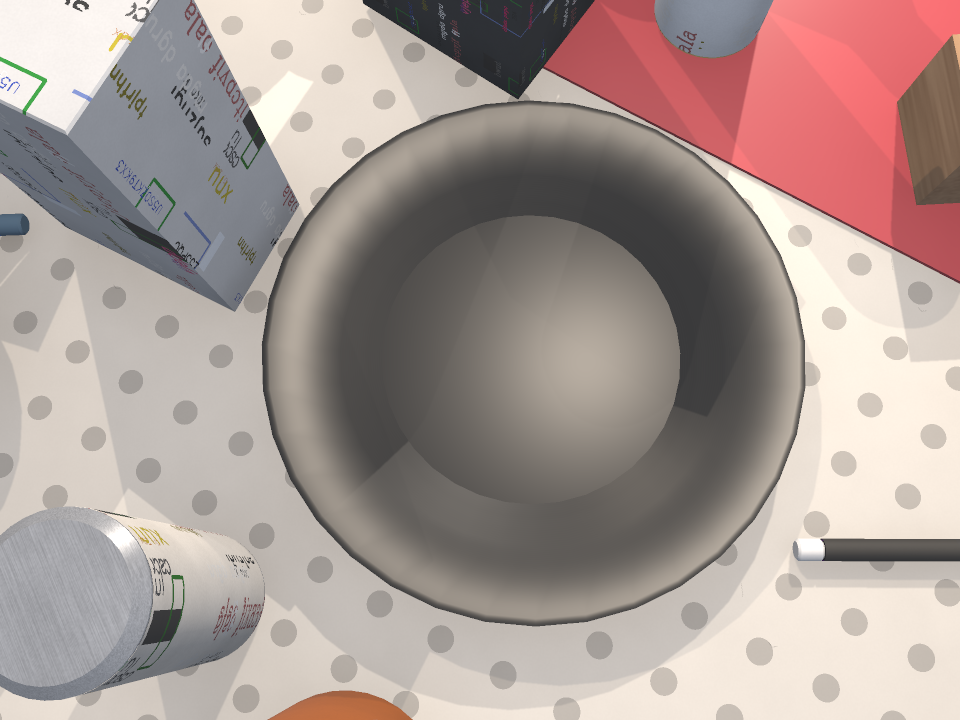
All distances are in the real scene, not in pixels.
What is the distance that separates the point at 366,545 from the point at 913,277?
273mm

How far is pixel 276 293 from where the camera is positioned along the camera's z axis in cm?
38.7

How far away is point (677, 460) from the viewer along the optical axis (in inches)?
14.90

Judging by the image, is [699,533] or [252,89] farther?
[252,89]

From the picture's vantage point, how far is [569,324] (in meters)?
0.399

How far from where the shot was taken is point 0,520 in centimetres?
38.6

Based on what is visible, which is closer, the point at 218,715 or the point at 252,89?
the point at 218,715

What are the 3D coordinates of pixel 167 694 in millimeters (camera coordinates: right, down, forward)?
(-129, 138, 367)

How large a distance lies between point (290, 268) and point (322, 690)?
17.9 centimetres

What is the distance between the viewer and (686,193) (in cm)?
40.0

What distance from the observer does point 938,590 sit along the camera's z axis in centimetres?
37.1

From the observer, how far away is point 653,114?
42.6 centimetres

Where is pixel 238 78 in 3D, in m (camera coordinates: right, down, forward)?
(-0.119, -0.139, 0.438)

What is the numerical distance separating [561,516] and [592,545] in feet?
0.059

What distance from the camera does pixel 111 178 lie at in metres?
0.276

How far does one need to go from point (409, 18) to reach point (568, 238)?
0.133 m

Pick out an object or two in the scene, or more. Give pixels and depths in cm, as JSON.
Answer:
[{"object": "plate", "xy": [533, 363], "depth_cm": 39.5}]

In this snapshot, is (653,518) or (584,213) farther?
(584,213)
